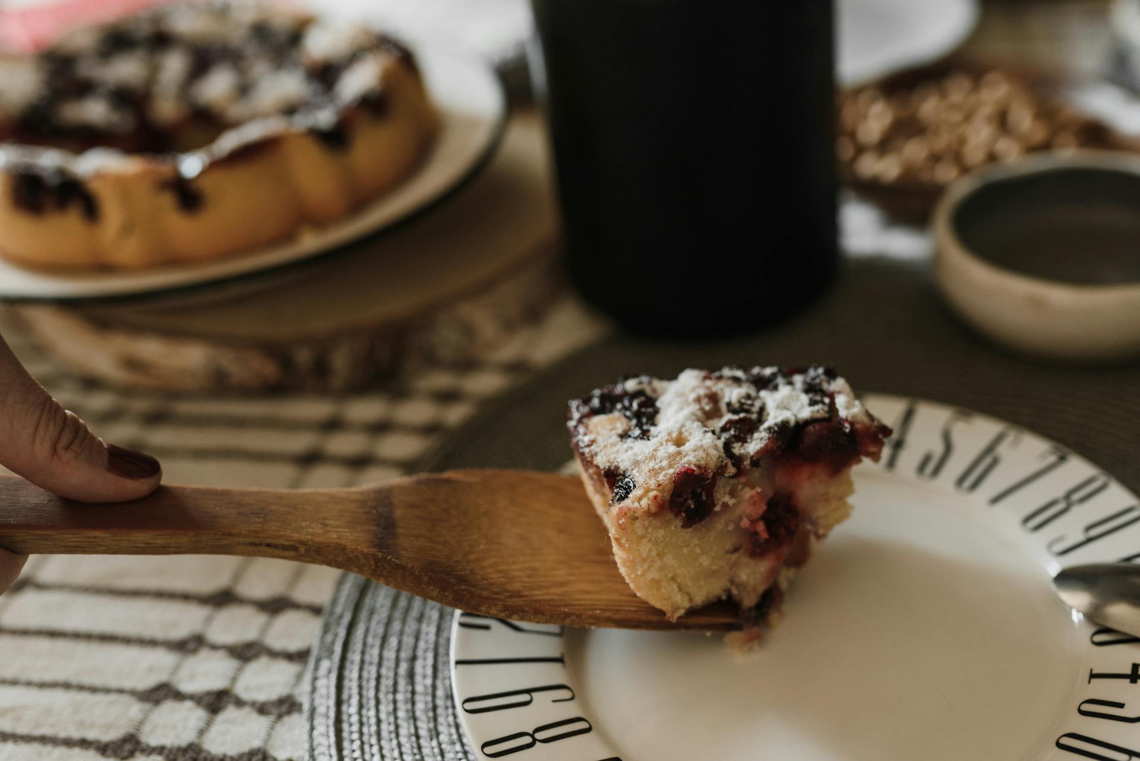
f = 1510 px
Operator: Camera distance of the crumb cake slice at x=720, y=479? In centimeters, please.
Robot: 38.0 cm from the camera.
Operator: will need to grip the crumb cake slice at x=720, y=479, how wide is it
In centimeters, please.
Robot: My estimate is 7.8 cm.
